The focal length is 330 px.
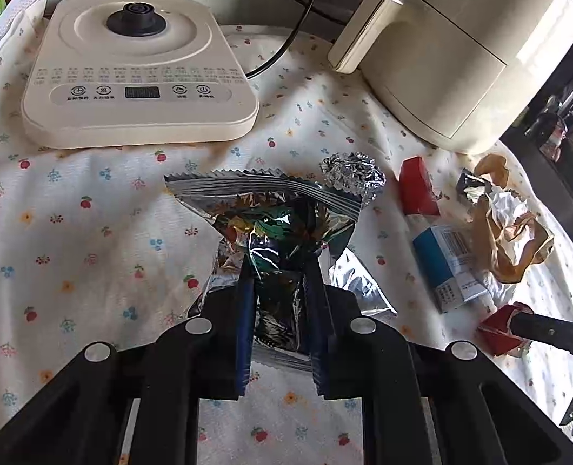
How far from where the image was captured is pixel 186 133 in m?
0.199

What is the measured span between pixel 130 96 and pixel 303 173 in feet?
0.448

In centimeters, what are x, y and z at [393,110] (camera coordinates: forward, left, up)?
(34.3, -12.2, 13.3)

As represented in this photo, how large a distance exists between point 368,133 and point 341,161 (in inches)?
3.91

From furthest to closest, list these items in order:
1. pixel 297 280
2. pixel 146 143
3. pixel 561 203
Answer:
pixel 561 203 → pixel 146 143 → pixel 297 280

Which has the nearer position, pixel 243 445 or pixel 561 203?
pixel 243 445

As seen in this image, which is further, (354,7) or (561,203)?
(561,203)

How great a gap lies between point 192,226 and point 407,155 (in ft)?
0.782

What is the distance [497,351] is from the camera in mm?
220

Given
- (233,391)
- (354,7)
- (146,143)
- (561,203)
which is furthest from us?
(561,203)

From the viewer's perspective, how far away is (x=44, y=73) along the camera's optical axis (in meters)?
0.166

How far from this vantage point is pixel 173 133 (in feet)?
0.639

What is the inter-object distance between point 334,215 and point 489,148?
0.396 m

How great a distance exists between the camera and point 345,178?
219mm

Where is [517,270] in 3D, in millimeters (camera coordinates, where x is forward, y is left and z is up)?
(205, -172, -35)

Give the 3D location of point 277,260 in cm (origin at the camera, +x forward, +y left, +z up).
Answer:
(10.7, 0.3, -0.9)

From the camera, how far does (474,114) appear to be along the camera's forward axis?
0.306m

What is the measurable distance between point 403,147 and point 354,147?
0.073m

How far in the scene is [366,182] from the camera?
217mm

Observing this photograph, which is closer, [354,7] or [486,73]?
[486,73]

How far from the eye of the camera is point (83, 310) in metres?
0.138

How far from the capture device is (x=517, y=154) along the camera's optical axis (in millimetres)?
643
